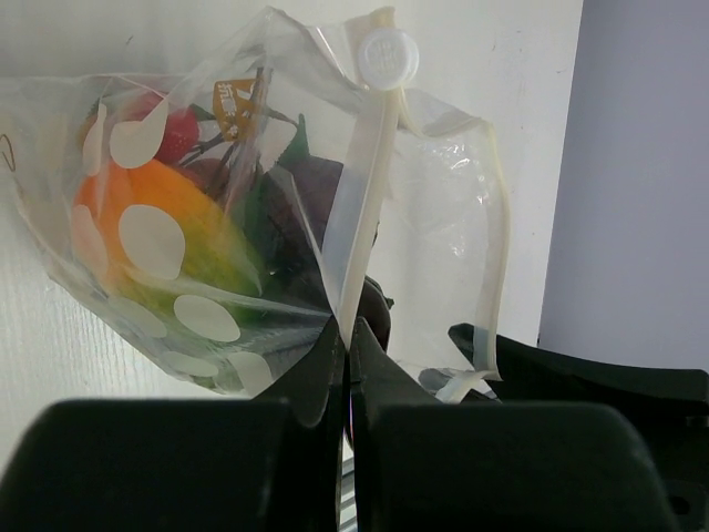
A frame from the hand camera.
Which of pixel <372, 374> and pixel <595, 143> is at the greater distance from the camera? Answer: pixel <595, 143>
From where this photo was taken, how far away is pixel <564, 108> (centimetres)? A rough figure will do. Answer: 66 cm
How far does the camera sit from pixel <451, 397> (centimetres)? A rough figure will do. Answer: 20 cm
